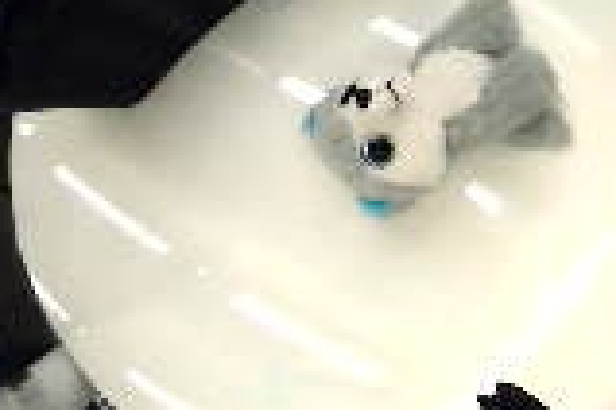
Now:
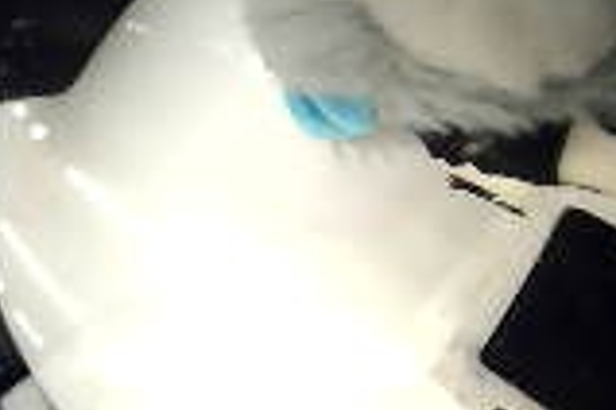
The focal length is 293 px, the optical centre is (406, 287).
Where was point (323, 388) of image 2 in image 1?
[335, 324]
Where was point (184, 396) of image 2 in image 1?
[228, 339]
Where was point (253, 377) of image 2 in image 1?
[287, 318]
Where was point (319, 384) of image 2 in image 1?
[333, 321]
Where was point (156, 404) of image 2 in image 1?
[201, 349]
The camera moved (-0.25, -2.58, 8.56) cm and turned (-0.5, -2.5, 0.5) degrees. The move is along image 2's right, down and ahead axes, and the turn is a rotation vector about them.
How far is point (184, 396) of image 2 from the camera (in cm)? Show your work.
Same point in image 1: (228, 339)
Lens distortion: too large to triangulate
Depth ≈ 15.5 cm
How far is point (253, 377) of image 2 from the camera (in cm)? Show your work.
Same point in image 1: (287, 318)
Lens distortion: too large to triangulate
Depth ≈ 14.8 cm
